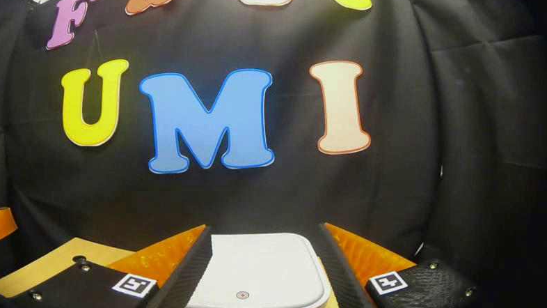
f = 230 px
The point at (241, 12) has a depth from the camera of 53.9 cm.
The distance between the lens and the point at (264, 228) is 63.2 cm.
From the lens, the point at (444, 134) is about 61.5 cm away.
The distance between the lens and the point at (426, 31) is 60.2 cm.
